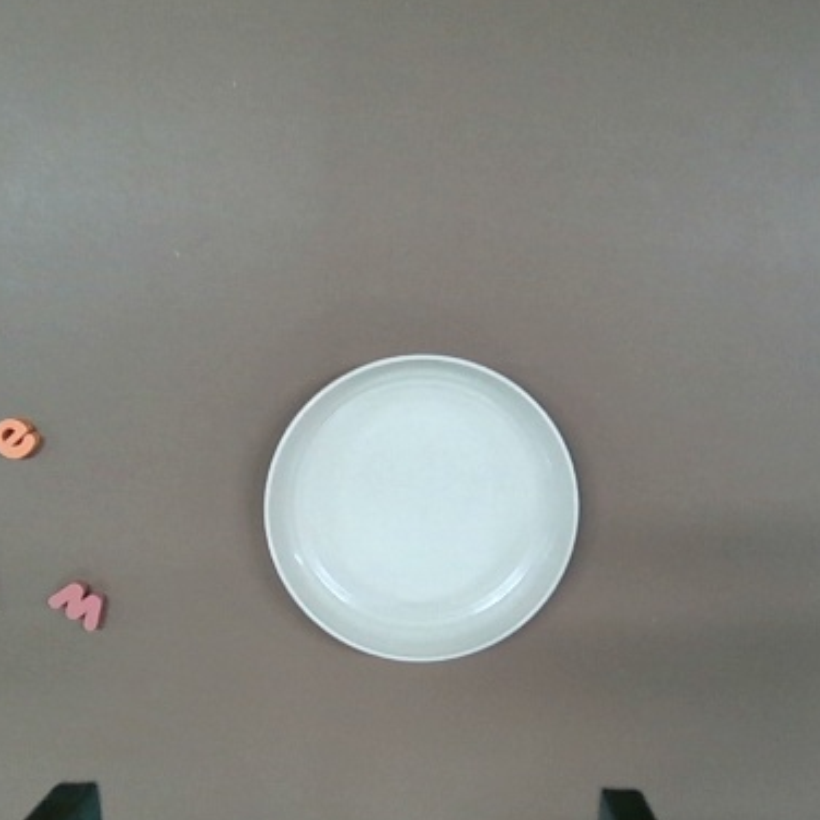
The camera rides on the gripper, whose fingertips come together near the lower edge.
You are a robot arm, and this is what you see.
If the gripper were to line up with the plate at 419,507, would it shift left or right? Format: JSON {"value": "right"}
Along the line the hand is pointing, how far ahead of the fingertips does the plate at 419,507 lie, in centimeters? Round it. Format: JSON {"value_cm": 40}
